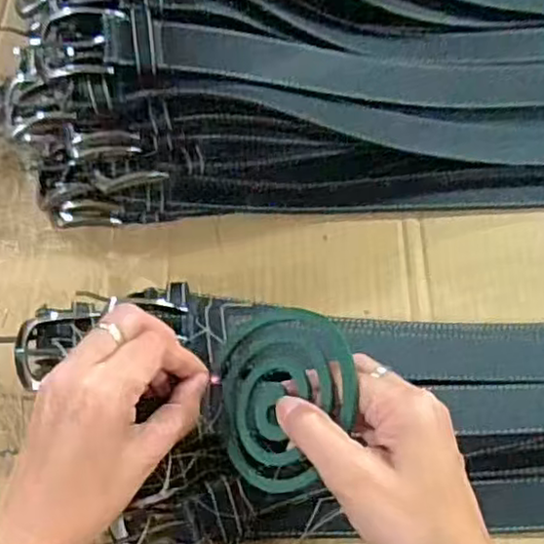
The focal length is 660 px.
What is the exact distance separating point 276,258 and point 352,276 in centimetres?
5.9

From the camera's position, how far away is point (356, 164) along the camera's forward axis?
0.513 m

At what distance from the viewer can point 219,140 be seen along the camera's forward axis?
1.612 ft

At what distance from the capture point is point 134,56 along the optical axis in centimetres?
45.6

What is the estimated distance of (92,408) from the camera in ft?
0.962

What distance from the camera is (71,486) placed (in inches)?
11.39

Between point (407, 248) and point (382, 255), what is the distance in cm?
2.0

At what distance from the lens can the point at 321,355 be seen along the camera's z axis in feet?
1.049

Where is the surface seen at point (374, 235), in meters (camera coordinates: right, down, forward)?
(0.078, -0.024, 0.514)

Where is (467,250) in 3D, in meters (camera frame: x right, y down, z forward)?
(0.147, -0.013, 0.506)

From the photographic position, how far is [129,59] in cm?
45.4

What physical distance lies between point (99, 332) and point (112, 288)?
0.550 feet

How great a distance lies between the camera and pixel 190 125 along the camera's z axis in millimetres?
479

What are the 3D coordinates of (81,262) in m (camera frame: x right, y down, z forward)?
(-0.140, -0.003, 0.498)

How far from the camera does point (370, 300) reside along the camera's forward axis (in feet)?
1.580
